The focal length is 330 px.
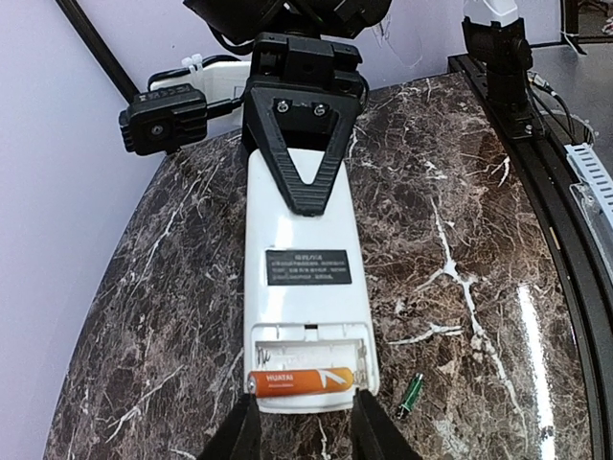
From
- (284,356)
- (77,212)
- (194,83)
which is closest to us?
(284,356)

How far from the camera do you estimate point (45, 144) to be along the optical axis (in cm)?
49.9

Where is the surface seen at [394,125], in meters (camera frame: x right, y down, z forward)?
(0.153, -0.170, 0.493)

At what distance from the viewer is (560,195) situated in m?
0.30

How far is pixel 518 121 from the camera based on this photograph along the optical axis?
376 millimetres

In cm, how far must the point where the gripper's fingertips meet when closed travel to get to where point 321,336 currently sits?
3.7

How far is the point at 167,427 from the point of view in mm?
314

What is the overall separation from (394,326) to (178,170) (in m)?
0.58

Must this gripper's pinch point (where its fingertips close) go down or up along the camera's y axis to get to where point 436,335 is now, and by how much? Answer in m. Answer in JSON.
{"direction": "down", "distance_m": 0.042}

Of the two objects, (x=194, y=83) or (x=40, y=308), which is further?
(x=40, y=308)

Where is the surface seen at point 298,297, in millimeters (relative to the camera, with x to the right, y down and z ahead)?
(0, 27, 132)

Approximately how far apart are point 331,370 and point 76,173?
67.4cm

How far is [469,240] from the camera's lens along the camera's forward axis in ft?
1.05

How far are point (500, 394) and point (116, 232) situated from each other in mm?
729

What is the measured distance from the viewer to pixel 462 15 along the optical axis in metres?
0.50

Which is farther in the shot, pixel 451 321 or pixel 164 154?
pixel 164 154

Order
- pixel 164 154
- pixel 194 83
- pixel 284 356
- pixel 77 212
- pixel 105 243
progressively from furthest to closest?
pixel 164 154 → pixel 105 243 → pixel 77 212 → pixel 194 83 → pixel 284 356

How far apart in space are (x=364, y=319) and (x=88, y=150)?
70.6cm

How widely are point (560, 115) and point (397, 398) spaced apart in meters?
0.45

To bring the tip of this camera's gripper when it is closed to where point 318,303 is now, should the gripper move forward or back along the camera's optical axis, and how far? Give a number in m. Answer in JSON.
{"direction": "forward", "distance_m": 0.040}

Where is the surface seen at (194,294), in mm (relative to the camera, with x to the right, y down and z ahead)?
(-142, 87, 430)

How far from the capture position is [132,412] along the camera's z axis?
341mm

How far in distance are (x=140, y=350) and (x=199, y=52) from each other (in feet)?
2.01

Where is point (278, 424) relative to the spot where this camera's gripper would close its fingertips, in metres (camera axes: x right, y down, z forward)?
(-0.022, 0.131, 0.186)

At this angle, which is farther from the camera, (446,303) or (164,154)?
(164,154)

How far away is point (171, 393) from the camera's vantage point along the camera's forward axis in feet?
1.12

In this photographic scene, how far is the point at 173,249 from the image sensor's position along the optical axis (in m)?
0.52
